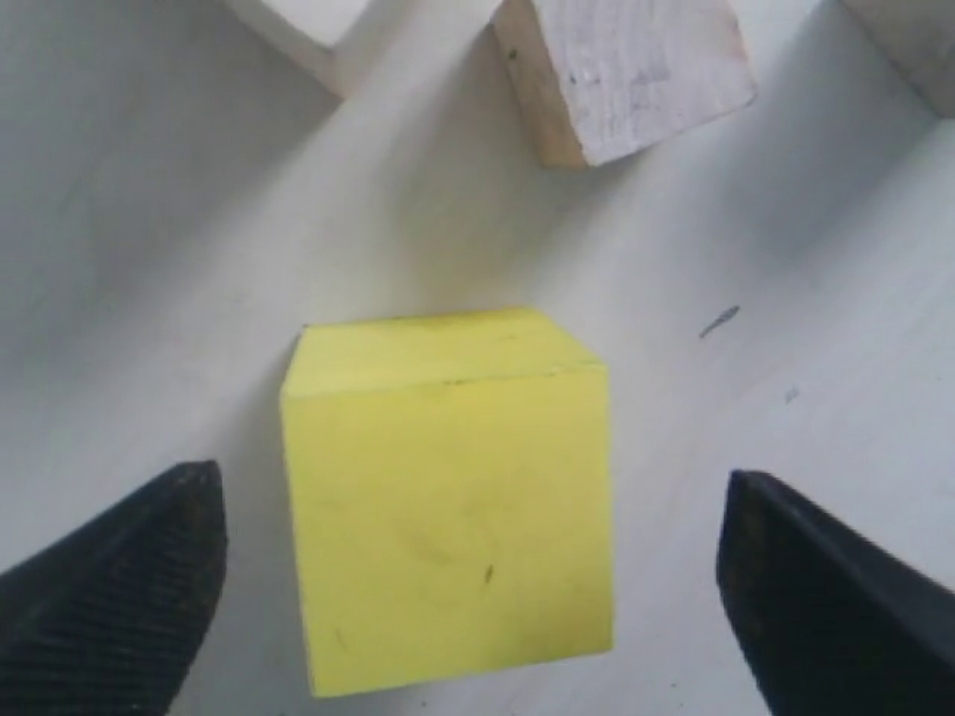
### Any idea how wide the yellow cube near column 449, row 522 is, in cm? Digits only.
6

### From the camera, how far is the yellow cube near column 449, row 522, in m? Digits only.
0.13

